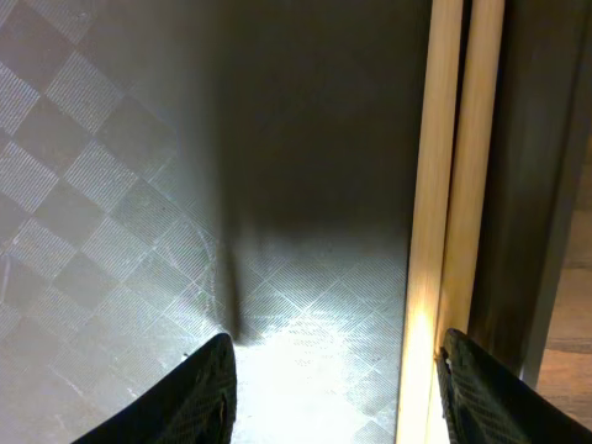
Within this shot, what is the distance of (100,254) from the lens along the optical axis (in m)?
0.101

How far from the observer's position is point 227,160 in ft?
0.299

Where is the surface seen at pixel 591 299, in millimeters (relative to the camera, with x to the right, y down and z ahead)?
(77, 20, 98)

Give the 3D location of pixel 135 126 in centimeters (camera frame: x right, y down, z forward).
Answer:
(-3.5, -2.1, 9.0)

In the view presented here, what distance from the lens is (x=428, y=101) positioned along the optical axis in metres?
0.082

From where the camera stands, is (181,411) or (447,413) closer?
(181,411)

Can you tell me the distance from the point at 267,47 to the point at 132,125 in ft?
0.111

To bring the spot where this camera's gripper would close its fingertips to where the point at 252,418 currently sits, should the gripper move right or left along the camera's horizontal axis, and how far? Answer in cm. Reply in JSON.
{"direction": "left", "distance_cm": 2.0}

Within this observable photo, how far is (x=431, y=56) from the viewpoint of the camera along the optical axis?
0.079m

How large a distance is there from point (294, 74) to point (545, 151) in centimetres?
5.9

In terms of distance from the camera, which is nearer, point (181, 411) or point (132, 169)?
point (181, 411)

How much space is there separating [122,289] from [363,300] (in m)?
0.060

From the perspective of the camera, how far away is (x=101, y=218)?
98mm

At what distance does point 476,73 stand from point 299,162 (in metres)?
0.042

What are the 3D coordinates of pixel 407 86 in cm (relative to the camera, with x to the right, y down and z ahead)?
(2.4, -2.9, 8.3)

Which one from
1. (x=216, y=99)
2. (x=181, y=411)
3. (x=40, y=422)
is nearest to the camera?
(x=181, y=411)

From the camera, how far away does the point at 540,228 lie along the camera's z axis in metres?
0.091

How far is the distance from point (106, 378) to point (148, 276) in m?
0.035

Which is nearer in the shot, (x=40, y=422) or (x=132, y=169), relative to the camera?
(x=132, y=169)

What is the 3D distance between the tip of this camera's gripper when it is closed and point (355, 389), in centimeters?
2.1

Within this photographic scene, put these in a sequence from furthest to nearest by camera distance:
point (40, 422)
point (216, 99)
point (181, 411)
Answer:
point (40, 422)
point (216, 99)
point (181, 411)

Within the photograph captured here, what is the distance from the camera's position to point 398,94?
8.3 centimetres

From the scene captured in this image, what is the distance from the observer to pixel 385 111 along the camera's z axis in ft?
0.278

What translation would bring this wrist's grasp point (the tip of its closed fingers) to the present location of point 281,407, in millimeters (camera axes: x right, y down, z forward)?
(-12, 18, 18)

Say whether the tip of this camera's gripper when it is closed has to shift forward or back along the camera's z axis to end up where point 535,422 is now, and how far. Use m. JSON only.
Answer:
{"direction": "back", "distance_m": 0.041}

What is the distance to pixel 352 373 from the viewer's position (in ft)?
0.353
